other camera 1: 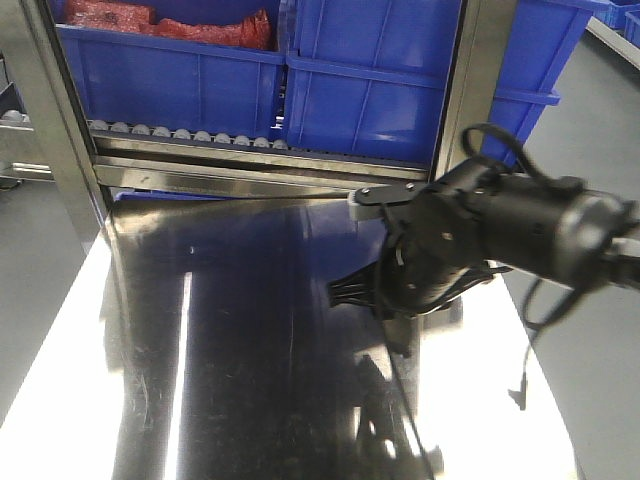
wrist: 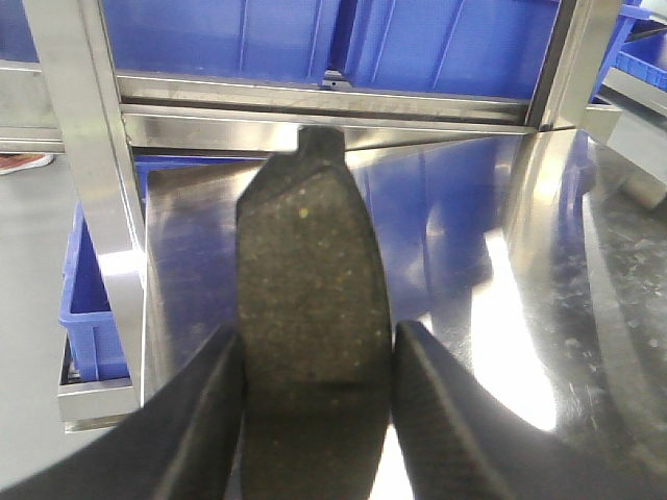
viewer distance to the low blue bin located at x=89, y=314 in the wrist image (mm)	767
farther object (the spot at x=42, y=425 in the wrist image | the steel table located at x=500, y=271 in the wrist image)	spot at x=42, y=425 in the wrist image
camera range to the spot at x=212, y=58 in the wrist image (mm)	683
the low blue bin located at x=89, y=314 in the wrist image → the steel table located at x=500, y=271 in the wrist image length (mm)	591
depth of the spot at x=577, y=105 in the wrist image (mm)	728
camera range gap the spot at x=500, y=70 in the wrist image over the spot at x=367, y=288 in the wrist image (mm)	659
